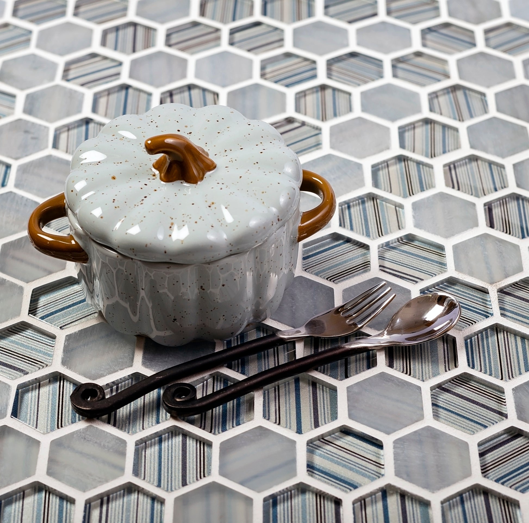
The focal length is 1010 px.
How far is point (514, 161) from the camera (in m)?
0.72
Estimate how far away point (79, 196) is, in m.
0.54
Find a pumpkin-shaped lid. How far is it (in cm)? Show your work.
Location: (184, 184)
Endpoints: (65, 191), (300, 178)
Size in the image = √((300 − 65)² + (191 − 178)²) = 235 px
Actual size ≈ 12.8 cm
Depth = focal length × actual size ÷ size in the image = 1010 × 12.8 ÷ 235 = 55.0 cm
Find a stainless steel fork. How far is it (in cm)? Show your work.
Location: (316, 326)
Endpoints: (75, 408), (392, 297)
Size in the image = √((392 − 75)² + (408 − 297)²) = 336 px
Actual size ≈ 19.4 cm
Depth = focal length × actual size ÷ size in the image = 1010 × 19.4 ÷ 336 = 58.3 cm
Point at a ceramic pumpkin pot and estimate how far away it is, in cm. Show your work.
Location: (184, 222)
Endpoints: (32, 239), (335, 203)
Size in the image = √((335 − 32)² + (239 − 203)²) = 305 px
Actual size ≈ 16.7 cm
Depth = focal length × actual size ÷ size in the image = 1010 × 16.7 ÷ 305 = 55.3 cm
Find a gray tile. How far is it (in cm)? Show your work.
Location: (87, 458)
Endpoints: (47, 464), (125, 452)
Size in the image = √((125 − 47)² + (464 − 452)²) = 79 px
Actual size ≈ 4.3 cm
Depth = focal length × actual size ÷ size in the image = 1010 × 4.3 ÷ 79 = 55.0 cm
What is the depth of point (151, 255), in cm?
52.7
